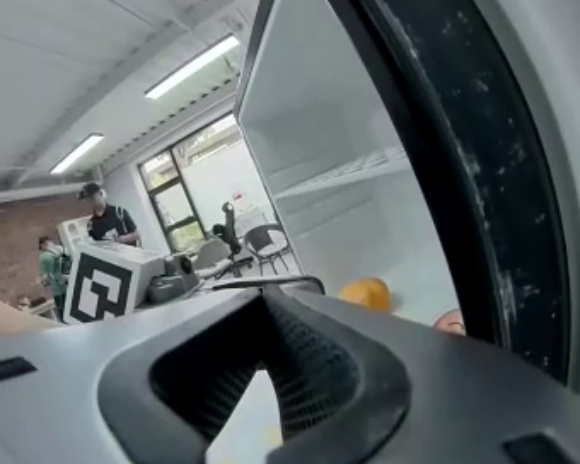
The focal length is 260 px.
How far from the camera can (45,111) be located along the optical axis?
1.97 metres

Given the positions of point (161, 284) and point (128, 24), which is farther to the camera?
point (128, 24)

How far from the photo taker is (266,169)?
0.45 metres

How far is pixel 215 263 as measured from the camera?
3.02 metres

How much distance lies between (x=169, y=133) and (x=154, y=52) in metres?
1.60

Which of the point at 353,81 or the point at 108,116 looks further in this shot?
the point at 108,116

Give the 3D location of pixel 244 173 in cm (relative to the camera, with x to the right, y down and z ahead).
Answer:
(-62.8, -80.4, 348.7)

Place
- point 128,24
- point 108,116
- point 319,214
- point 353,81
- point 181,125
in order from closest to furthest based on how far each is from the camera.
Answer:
point 353,81 < point 319,214 < point 128,24 < point 108,116 < point 181,125

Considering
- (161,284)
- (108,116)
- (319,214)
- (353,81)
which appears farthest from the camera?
(108,116)

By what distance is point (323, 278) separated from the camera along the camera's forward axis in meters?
0.49

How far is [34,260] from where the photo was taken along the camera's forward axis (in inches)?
119.98

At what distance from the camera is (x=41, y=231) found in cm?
311.4

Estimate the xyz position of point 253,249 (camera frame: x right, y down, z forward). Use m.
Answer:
(-0.431, 0.220, 3.104)

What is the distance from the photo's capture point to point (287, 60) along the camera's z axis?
9.70 inches

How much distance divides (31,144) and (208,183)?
2.63 metres

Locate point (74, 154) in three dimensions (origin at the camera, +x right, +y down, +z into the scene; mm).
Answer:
(-2815, -855, 2600)

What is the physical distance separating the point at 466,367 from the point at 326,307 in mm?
51

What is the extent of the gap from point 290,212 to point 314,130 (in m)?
0.16

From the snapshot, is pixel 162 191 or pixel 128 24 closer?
pixel 128 24

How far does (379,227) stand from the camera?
51.3 cm

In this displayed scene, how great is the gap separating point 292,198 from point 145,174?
3857 millimetres

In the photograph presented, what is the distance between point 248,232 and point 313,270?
8.893ft

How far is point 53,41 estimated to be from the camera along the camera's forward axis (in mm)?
1205
